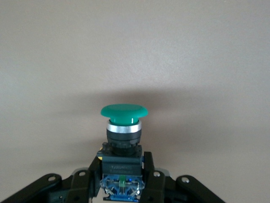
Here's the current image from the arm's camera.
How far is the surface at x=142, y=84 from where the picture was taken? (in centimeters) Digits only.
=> 22.4
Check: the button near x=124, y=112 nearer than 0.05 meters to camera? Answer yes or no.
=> no
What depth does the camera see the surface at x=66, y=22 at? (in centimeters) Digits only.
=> 22.0
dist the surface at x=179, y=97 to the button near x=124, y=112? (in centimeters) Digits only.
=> 11.5
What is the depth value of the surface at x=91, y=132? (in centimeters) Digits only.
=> 23.7
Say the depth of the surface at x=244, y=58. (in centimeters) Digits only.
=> 21.2
